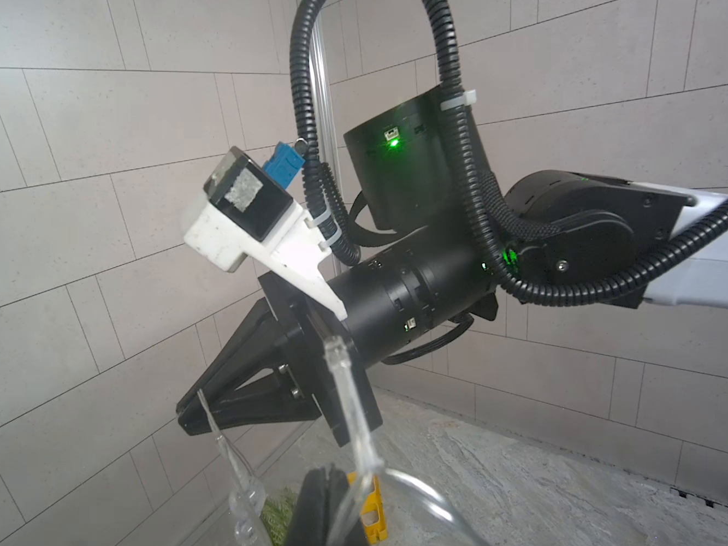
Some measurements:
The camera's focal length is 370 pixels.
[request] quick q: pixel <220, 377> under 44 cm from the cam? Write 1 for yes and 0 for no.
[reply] 1
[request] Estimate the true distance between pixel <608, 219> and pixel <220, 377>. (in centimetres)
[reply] 22.7 cm.
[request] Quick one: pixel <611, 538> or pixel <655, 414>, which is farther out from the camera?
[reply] Pixel <655, 414>.
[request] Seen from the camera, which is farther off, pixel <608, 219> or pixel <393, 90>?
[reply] Pixel <393, 90>.
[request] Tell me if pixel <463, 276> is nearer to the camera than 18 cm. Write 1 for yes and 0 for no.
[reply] 0
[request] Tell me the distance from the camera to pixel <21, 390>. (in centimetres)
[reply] 41.8 cm.
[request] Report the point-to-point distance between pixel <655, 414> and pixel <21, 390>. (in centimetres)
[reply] 94.8 cm.
